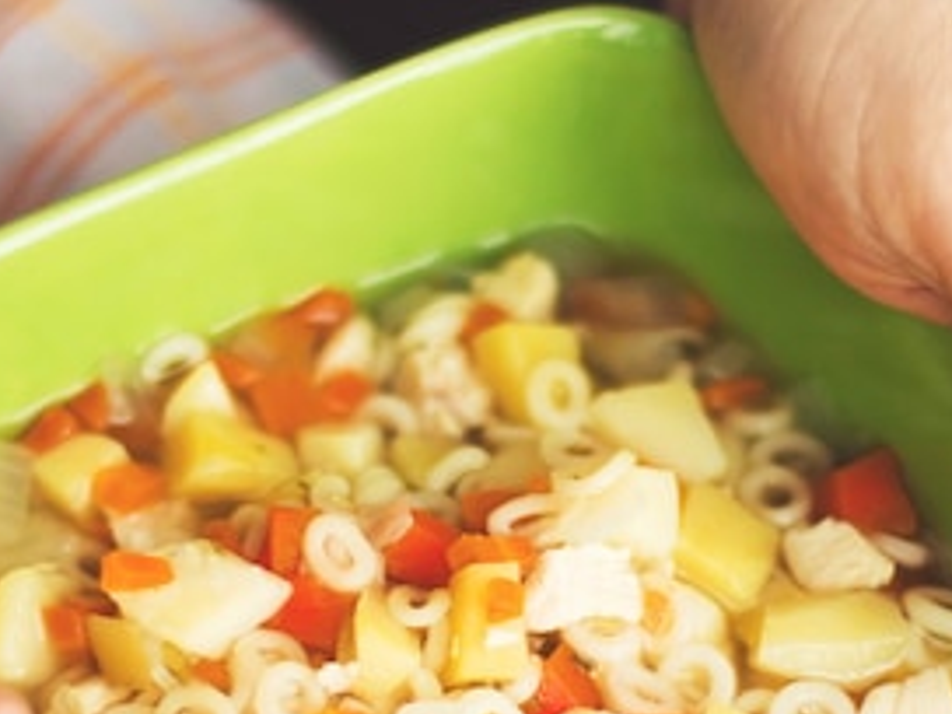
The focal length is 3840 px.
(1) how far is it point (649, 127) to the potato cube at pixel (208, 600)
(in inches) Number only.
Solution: 4.8
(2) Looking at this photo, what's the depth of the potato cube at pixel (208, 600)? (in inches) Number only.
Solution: 20.7
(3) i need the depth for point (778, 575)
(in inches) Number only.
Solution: 21.6
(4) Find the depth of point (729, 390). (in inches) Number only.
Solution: 23.0
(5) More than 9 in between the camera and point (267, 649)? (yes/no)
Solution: Yes.
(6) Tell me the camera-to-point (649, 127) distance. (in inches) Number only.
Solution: 23.5
